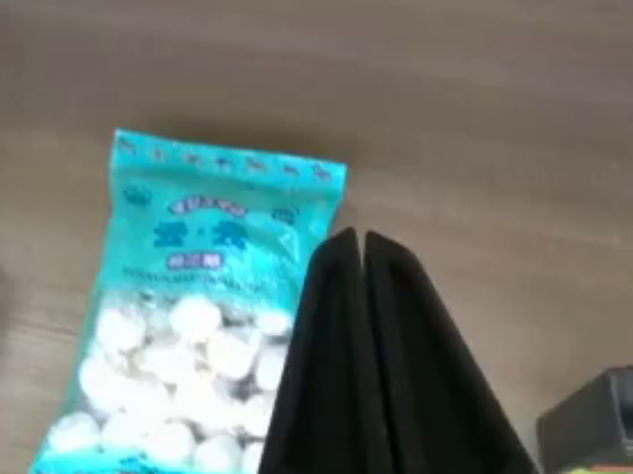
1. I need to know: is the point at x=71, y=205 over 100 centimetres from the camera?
No
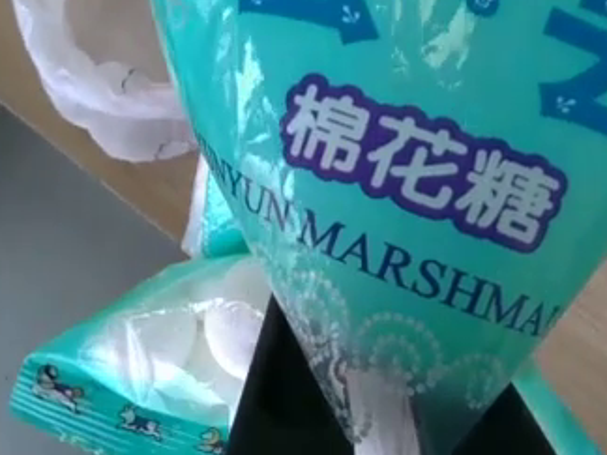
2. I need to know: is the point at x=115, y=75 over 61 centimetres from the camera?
No
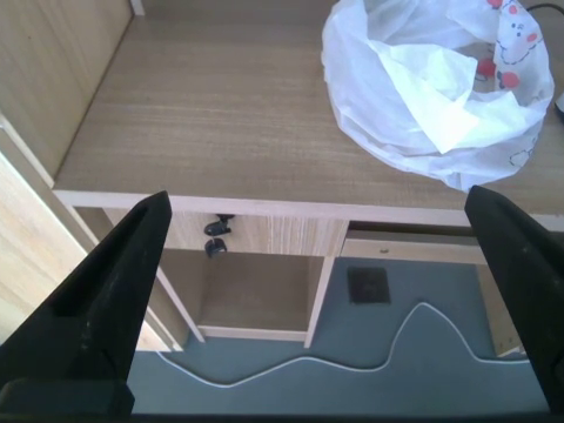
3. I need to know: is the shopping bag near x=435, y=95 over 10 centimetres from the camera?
Yes
